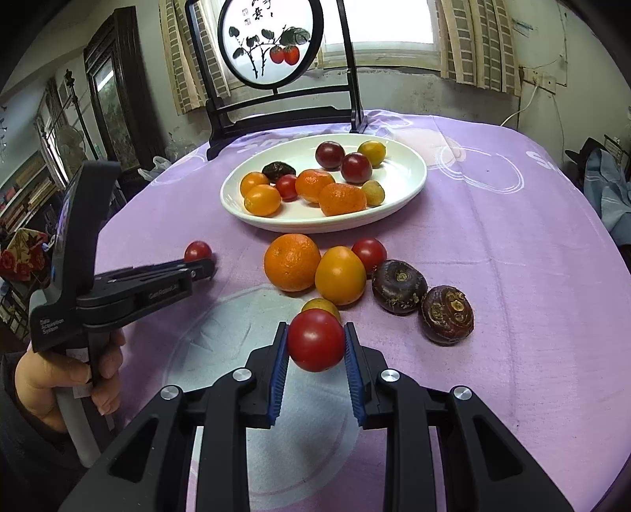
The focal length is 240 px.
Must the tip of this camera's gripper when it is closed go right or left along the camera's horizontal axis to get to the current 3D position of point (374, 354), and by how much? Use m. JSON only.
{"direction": "right", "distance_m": 0.022}

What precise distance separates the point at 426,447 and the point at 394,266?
141 millimetres

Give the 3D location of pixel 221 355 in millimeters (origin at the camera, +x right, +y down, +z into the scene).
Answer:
(-73, 66, 166)

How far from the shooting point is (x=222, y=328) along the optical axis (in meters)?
0.183

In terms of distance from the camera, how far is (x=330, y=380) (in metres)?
0.144

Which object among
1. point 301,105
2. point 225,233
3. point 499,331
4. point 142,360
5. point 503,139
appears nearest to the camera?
point 499,331

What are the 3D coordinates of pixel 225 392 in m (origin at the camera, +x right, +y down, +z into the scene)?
(-0.028, 0.039, 0.065)

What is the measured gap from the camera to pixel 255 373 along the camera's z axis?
0.078 meters

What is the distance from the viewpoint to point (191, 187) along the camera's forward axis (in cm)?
38.4

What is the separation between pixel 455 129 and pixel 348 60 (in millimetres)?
257

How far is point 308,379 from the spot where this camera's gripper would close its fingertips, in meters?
0.040

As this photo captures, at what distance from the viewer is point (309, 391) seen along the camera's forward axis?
14.1 centimetres

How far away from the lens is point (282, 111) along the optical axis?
0.456m

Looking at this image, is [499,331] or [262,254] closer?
[499,331]

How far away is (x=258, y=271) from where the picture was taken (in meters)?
0.219

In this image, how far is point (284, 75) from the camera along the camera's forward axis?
1.225 feet

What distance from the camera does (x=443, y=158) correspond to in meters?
0.308

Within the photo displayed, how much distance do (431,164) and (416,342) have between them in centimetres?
27.6

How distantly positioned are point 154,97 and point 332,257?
1763 mm

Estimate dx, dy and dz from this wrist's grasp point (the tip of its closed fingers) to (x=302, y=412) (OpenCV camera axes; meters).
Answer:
(-0.010, 0.053, 0.003)

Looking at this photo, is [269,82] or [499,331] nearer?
[499,331]

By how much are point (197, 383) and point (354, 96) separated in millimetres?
499

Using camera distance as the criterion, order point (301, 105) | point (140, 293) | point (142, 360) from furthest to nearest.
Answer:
point (301, 105)
point (142, 360)
point (140, 293)

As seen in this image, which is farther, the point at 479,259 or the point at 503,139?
the point at 503,139

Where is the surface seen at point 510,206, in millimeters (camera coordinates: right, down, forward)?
(236, -75, 218)

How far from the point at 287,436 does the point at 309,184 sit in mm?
226

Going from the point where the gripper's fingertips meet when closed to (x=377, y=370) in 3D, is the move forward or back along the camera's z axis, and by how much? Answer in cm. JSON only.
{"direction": "back", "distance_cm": 4.8}
